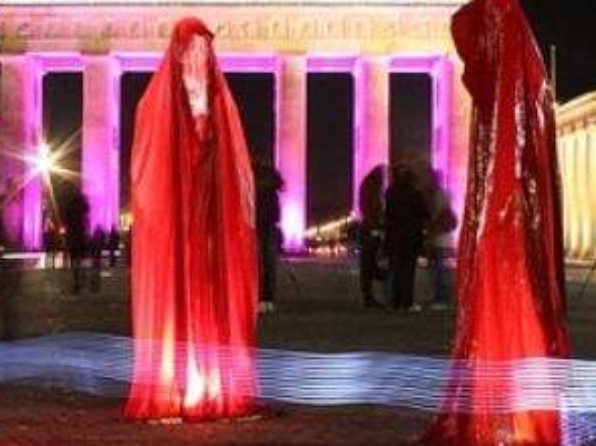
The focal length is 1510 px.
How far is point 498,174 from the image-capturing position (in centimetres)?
701

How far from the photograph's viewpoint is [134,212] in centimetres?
871

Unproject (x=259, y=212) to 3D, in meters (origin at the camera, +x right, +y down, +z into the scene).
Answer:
(-0.45, -0.12, 17.69)

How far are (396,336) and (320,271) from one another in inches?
891

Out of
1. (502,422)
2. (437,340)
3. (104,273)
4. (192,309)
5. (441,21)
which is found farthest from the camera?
(441,21)

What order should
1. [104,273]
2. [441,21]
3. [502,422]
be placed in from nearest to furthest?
1. [502,422]
2. [104,273]
3. [441,21]

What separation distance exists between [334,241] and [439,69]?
9.98 metres

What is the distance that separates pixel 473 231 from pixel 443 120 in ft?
211

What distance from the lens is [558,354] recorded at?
268 inches

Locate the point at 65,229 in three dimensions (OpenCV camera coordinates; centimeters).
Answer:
(-364, 10, 2355)

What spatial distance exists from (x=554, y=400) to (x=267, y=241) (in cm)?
1140

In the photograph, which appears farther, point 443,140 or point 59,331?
point 443,140

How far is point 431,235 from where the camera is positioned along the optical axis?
19.0 meters

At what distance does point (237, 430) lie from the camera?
8.08 meters

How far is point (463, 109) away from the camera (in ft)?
227

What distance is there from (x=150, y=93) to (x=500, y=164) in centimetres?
264

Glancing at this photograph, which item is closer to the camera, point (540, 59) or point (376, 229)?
point (540, 59)

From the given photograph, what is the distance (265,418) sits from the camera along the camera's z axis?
28.1 ft

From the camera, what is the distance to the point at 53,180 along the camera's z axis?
6761cm

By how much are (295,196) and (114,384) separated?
60.1 meters

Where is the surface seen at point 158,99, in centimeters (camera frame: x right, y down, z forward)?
(-81, -72, 877)

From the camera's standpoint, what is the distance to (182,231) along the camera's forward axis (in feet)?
28.1

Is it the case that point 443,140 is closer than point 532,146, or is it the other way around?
point 532,146
